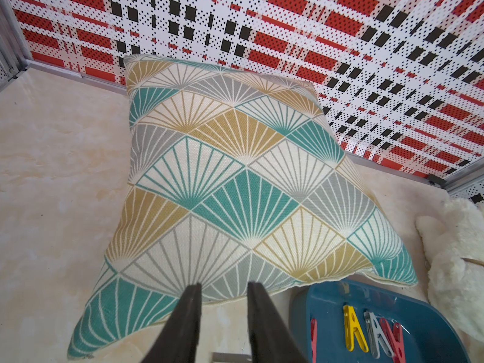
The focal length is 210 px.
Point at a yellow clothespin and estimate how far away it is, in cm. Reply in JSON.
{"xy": [353, 330], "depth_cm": 32.0}
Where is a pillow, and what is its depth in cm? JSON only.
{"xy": [249, 201], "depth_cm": 21.5}
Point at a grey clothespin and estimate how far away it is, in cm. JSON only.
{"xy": [377, 338], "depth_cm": 31.8}
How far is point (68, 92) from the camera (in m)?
0.430
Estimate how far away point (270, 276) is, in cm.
22.1
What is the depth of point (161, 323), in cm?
20.3
